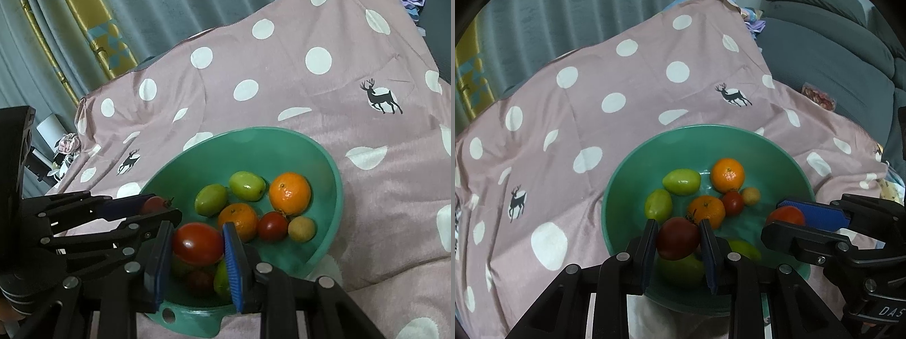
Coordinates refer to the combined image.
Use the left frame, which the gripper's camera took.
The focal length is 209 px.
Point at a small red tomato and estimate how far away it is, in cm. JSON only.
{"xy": [272, 226], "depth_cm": 18.8}
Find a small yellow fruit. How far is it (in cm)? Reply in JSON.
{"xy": [301, 229], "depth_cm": 17.5}
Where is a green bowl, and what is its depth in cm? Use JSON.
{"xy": [331, 171], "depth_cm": 13.9}
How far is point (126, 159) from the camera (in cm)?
53.8
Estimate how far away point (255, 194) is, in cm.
23.9
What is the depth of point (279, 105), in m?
0.39
